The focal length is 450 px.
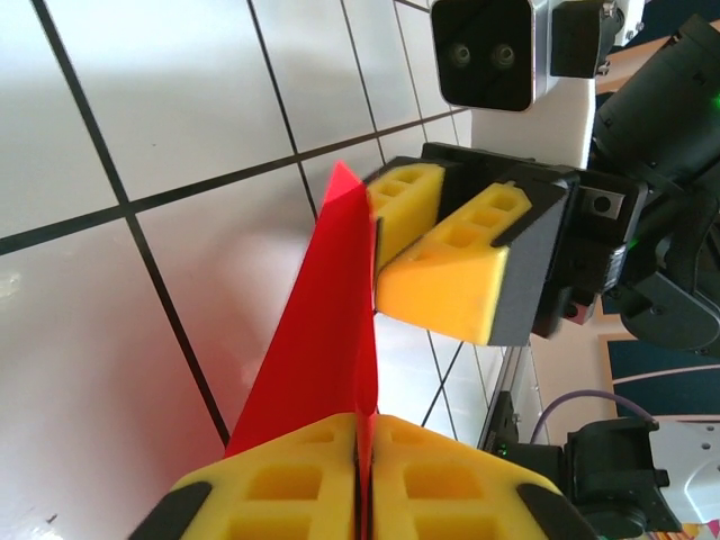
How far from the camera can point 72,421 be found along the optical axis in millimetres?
120

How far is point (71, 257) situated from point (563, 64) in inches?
6.69

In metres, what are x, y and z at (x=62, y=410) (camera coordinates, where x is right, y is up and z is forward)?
(-0.079, -0.037, 0.118)

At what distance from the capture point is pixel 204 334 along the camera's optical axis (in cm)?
16.1

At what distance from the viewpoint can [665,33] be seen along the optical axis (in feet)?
1.687

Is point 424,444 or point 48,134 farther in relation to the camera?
point 48,134

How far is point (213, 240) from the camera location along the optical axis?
0.555ft

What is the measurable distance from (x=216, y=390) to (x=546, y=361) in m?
0.669

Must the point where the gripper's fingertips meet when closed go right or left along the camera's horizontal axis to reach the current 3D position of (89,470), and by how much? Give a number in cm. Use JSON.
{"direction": "left", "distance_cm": 7.6}

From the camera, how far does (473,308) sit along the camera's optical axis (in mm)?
137

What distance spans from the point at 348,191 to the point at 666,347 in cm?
20.8

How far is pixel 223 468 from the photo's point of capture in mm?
67

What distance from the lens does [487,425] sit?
459mm

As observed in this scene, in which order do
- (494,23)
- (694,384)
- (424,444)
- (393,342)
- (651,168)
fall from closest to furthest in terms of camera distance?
(424,444) < (494,23) < (651,168) < (393,342) < (694,384)

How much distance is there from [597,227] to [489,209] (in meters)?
0.057

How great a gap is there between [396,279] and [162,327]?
0.258 ft

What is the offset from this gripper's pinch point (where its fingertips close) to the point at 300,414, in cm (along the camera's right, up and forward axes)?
(-1.8, -0.6, 3.4)

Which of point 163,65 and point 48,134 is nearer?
point 48,134

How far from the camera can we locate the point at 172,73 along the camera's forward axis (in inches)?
6.32

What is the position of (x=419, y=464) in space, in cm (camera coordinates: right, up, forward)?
(1.0, -3.0, 6.9)

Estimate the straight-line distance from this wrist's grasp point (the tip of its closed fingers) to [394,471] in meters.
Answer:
0.028

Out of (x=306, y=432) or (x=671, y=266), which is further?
(x=671, y=266)

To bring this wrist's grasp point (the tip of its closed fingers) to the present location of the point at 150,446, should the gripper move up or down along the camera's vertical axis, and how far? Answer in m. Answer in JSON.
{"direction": "down", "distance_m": 0.020}

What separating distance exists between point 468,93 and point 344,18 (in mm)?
151

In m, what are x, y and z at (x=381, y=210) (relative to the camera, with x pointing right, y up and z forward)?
(0.008, 0.021, 0.150)

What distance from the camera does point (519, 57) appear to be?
0.498ft

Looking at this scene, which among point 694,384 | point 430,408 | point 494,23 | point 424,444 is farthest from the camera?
point 694,384
